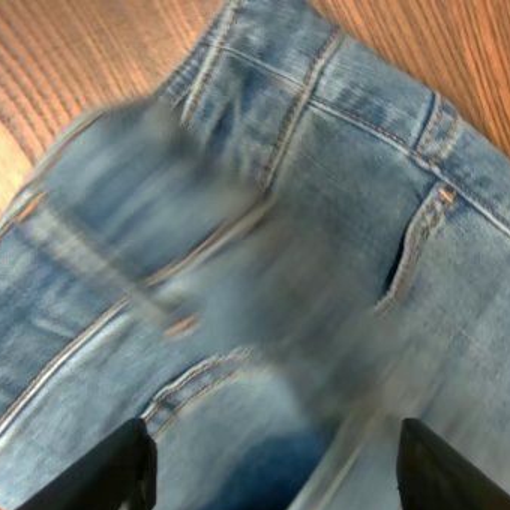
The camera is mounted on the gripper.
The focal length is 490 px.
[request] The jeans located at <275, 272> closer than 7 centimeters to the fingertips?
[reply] No
